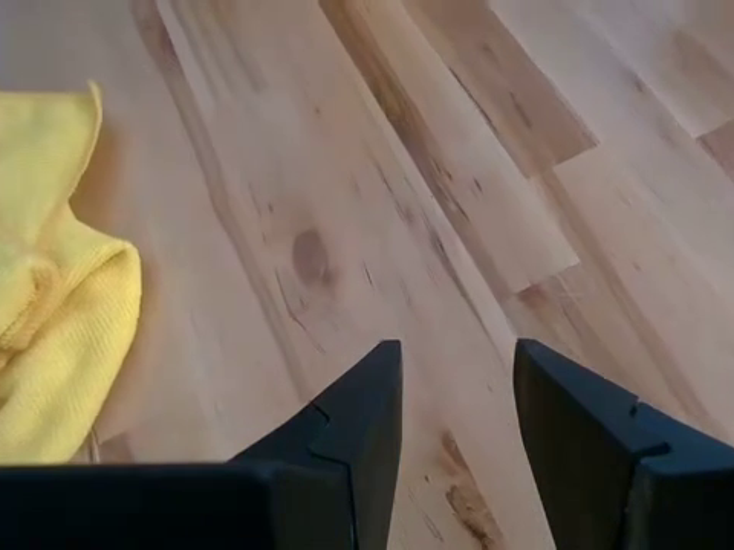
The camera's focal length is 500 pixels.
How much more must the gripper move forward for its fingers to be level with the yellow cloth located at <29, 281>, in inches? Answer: approx. 3.5 in
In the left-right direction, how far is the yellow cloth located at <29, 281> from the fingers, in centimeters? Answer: left: 16.6 cm
